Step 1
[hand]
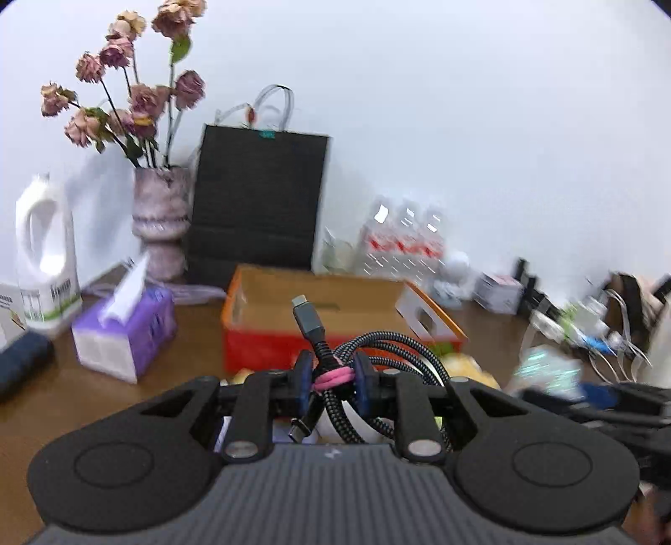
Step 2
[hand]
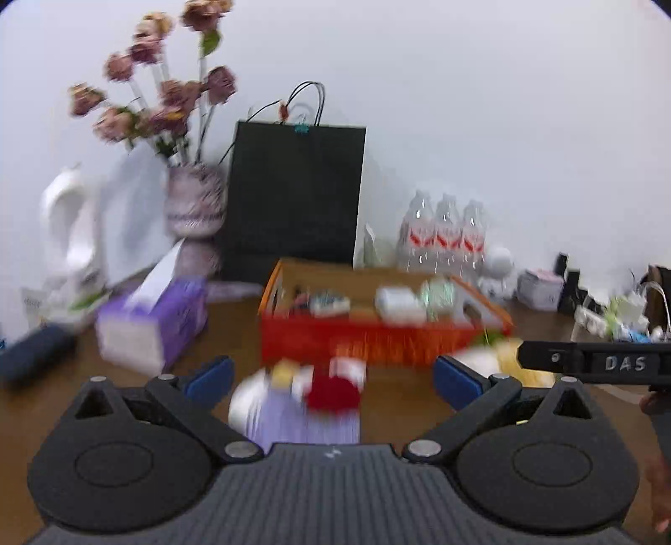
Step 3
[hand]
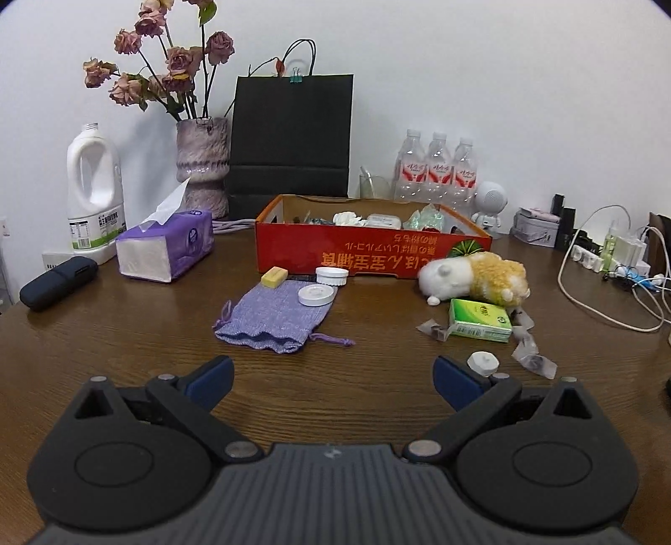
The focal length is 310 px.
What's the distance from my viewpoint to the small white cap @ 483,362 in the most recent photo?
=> Its depth is about 25.7 centimeters.
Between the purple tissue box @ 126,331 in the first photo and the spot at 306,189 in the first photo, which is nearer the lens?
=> The purple tissue box @ 126,331 in the first photo is the nearer one.
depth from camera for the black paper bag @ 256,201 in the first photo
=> The depth is 56.7 centimeters.
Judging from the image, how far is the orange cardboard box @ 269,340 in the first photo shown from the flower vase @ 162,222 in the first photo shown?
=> They're about 38.4 centimeters apart.
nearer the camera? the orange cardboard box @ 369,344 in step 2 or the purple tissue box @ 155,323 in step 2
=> Should be the purple tissue box.
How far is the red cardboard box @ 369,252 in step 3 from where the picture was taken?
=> 40.9 centimeters.
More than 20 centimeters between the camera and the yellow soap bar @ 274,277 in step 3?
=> yes
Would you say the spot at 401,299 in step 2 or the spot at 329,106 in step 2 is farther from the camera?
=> Looks like the spot at 329,106 in step 2.
